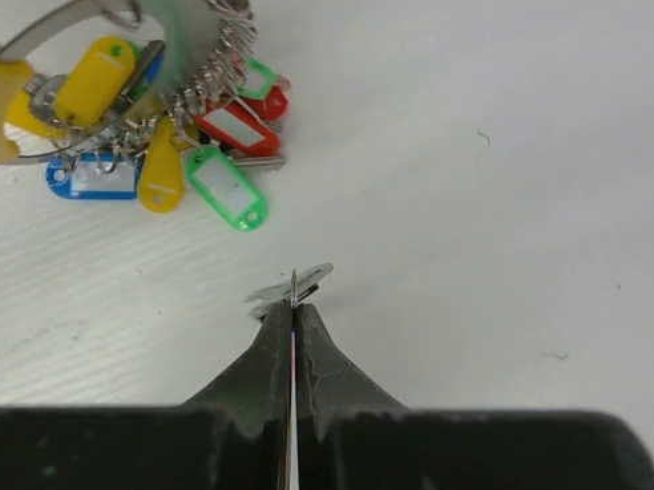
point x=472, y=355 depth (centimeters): 29.9
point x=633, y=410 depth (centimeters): 32.6
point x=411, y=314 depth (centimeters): 28.9
